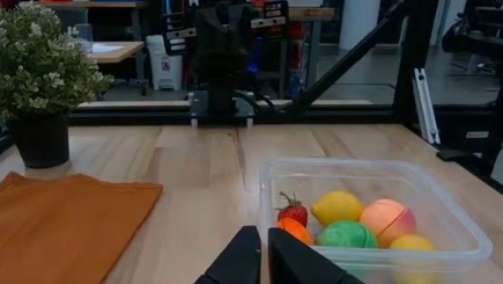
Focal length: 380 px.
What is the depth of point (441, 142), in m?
0.66
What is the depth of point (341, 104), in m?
0.80
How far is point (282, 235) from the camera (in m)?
0.10
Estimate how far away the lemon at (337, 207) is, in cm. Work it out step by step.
Actual size ~ 5.1 cm
Edge pixels: (311, 212), (361, 203)
Size in the image = sqrt((361 - 311)**2 + (212 - 203)**2) = 51 px
Depth = focal length * actual size / size in the image = 380 * 5.1 / 51 = 38.0 cm
